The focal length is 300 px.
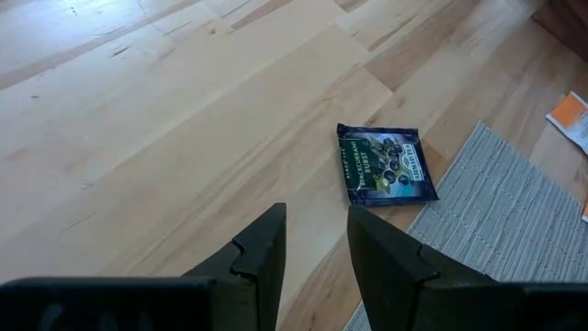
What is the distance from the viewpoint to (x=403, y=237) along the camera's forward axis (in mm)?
78

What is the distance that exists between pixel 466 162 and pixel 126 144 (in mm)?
265

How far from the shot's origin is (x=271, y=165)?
21.2cm

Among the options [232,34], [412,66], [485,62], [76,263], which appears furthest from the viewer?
[485,62]

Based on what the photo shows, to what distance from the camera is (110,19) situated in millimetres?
230

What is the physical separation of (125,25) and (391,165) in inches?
9.24

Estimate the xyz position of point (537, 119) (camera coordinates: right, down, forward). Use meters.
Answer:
(0.245, -0.049, 0.299)

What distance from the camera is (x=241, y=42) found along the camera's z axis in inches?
9.90

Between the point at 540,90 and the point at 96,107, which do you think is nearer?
the point at 96,107

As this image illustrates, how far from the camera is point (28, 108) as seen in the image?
0.187 meters

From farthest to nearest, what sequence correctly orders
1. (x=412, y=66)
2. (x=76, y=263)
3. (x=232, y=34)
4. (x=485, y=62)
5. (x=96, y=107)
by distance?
(x=485, y=62), (x=412, y=66), (x=232, y=34), (x=96, y=107), (x=76, y=263)

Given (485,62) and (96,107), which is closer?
(96,107)

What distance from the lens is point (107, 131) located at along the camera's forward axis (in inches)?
7.62

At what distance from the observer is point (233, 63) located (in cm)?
24.0

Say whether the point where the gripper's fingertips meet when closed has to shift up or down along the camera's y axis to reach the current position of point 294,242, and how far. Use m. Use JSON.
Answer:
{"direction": "down", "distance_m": 0.029}

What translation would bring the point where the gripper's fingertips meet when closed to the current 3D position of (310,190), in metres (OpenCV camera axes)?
(0.000, -0.003, 0.101)

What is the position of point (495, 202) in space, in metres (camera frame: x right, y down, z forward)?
(0.165, 0.029, 0.244)

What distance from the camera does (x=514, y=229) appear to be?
23.7 centimetres

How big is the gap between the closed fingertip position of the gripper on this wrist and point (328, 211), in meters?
0.099

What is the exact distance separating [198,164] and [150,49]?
10.4 cm

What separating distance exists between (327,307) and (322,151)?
10.8 centimetres

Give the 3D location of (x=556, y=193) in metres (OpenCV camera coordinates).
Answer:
(0.233, 0.023, 0.263)

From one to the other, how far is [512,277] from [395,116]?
0.151 m

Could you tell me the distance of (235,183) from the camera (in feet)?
0.656

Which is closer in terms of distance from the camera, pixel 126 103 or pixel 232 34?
pixel 126 103

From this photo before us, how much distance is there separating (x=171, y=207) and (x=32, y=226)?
72 millimetres

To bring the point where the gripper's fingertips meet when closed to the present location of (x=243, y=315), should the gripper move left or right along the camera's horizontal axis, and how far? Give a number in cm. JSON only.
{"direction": "left", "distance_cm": 1.8}
